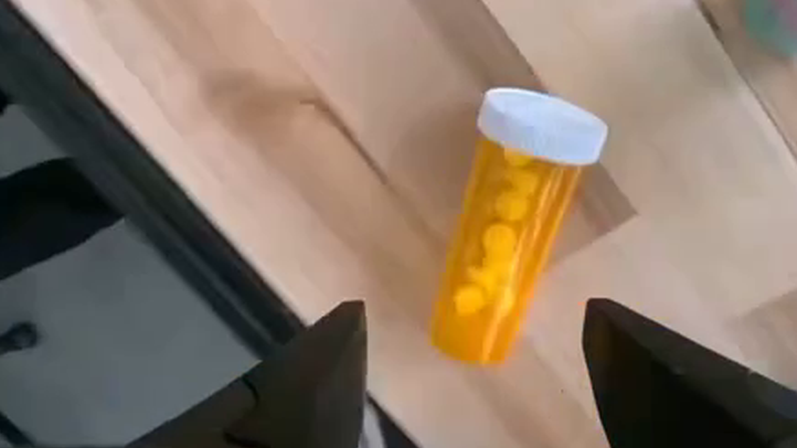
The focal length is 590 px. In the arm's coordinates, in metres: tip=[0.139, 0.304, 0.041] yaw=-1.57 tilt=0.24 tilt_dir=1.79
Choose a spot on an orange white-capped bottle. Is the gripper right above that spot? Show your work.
Orange white-capped bottle: pixel (499, 231)
Where the gripper would land: (502, 262)
Offset right in the picture: about -0.001 m
Offset up in the picture: about 0.008 m
Picture right, in the arm's axes = (cos(yaw), sin(yaw)) = (cos(-1.57), sin(-1.57)) = (0.001, -1.000)
Picture up, in the arm's axes = (-sin(yaw), cos(yaw)) = (1.000, 0.001)
Move = offset right * picture right + offset up * picture up = -0.001 * (0.001, -1.000) + 0.008 * (1.000, 0.001) = (0.008, 0.001) m
New position = tip + move = (0.139, 0.304) + (0.008, 0.001) = (0.147, 0.305) m
Distance to move = sqrt(0.008^2 + 0.001^2) = 0.008 m
Lined up (within 0.02 m)? 0.008 < 0.02, so yes
